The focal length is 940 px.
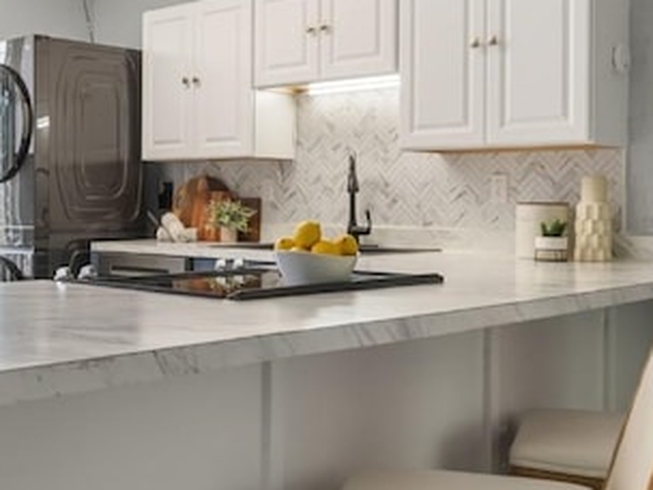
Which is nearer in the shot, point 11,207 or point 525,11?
point 525,11

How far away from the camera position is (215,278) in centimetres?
207

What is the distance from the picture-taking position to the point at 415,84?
3597 mm

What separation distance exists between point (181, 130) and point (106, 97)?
439mm

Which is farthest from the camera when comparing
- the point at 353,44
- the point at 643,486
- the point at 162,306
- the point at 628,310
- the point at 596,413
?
the point at 353,44

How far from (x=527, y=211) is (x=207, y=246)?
1.43 meters

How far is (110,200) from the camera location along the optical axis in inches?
179

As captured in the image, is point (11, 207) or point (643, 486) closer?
point (643, 486)

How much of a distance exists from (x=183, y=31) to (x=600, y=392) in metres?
2.49

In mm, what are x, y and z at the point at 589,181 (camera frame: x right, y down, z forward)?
(884, -221, 3365)

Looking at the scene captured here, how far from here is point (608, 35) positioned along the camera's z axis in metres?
3.32

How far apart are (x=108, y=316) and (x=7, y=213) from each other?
9.85 feet

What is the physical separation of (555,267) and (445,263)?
33cm

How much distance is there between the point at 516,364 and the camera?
7.98 feet

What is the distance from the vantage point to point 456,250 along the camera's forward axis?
3.86m

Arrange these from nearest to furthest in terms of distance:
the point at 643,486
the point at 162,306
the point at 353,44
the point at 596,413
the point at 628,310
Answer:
the point at 643,486
the point at 162,306
the point at 596,413
the point at 628,310
the point at 353,44

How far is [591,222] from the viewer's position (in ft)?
10.9

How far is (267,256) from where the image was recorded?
142 inches

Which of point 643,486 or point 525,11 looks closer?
point 643,486

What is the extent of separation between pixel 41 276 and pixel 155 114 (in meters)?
0.97

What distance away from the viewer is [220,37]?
4.19 meters

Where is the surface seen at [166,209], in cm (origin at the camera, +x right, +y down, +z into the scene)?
(-82, -18, 477)

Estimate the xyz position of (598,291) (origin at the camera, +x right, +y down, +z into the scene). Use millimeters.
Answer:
(577, 96, 2146)
